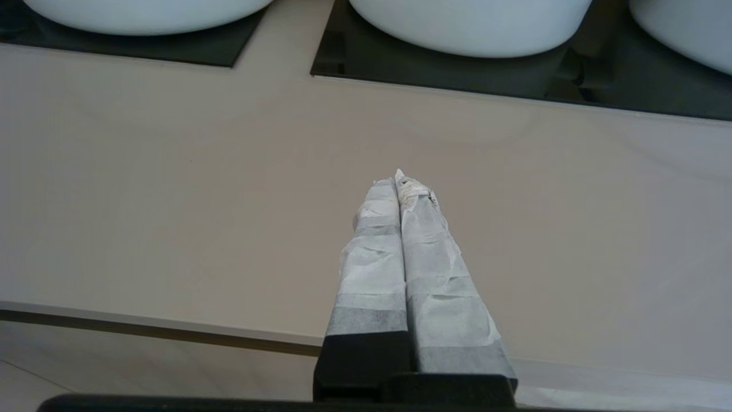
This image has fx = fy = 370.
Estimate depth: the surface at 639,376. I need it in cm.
The depth is 23.2 centimeters.

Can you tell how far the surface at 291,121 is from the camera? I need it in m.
Roughly 0.345 meters from the viewpoint.

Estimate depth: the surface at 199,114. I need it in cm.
34.4 centimeters or so.

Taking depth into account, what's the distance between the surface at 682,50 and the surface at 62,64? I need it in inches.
Best guess: 27.3 inches.

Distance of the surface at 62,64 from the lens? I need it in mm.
About 370 millimeters.

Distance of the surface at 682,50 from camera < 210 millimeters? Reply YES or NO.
NO

